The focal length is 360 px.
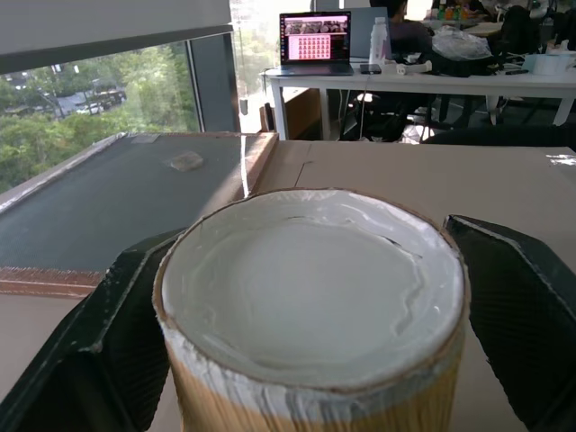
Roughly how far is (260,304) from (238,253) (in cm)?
1.3

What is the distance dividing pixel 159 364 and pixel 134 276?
1.8 centimetres

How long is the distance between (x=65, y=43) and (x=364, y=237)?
845 mm

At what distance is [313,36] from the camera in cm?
137.8

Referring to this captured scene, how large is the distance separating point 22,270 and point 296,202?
0.346 metres

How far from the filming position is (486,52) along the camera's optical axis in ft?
3.939

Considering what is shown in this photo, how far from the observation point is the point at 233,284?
6.8cm

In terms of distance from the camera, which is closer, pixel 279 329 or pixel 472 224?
pixel 279 329

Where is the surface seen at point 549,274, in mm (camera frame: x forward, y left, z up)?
(63, -46, -10)

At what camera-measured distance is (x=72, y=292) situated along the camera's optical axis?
30.6 cm

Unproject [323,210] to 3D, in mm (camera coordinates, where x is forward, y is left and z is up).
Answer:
(82, -8, 2)

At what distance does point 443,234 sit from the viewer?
0.072 meters

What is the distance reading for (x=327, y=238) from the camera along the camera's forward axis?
0.076 m

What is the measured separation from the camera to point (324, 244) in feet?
0.247

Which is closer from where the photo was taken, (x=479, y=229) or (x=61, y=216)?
(x=479, y=229)

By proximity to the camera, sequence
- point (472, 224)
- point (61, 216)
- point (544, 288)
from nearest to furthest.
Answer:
1. point (544, 288)
2. point (472, 224)
3. point (61, 216)

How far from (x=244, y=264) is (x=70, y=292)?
302 millimetres

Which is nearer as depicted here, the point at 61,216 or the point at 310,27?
the point at 61,216

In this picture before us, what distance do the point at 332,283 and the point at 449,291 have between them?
0.81 inches

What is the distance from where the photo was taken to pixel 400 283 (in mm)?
66

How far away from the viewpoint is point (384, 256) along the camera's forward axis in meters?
0.071

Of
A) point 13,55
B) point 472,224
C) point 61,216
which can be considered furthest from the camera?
point 13,55

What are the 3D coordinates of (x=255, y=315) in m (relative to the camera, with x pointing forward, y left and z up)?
(0.063, 0.006, -0.018)
